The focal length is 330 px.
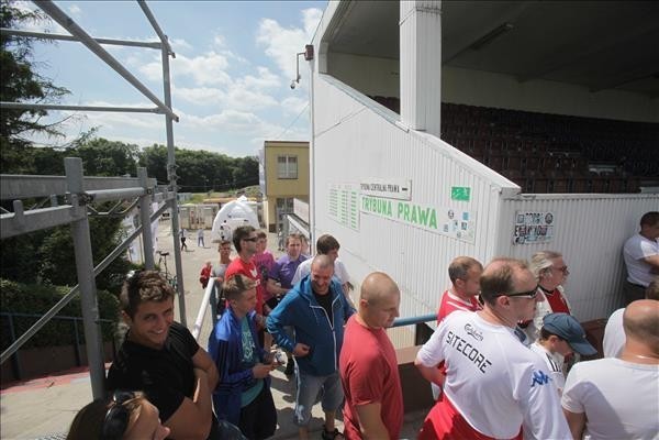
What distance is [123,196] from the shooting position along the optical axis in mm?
1858

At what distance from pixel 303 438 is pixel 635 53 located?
16.0 m

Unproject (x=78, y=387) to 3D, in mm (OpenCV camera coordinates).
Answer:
(-4626, 3088, 6113)

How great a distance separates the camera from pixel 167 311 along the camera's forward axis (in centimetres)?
177

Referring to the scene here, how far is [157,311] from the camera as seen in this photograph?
170cm

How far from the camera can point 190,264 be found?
1803 centimetres

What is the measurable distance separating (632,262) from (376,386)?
4.64 meters

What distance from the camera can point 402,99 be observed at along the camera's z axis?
249 inches

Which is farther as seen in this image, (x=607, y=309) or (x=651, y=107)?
(x=651, y=107)

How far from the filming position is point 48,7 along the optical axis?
4.44 ft

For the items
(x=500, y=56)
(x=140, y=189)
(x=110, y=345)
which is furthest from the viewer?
(x=500, y=56)

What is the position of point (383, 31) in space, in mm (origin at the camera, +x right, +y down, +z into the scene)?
(1706, -5911, 10406)

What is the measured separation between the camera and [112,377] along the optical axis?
1.64 meters

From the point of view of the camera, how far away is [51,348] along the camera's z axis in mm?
7902

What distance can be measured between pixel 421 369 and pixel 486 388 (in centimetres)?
65

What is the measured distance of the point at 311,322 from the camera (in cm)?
272

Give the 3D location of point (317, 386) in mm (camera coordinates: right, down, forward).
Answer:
(-98, 1416, 2822)

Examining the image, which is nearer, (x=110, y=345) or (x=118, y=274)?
(x=110, y=345)

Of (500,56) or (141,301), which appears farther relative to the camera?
(500,56)

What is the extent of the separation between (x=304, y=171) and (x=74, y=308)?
725 inches

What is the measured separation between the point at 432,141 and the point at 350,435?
4.62m

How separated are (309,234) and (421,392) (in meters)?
10.6

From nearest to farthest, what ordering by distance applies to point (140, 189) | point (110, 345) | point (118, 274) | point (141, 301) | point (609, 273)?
point (141, 301) → point (140, 189) → point (609, 273) → point (110, 345) → point (118, 274)
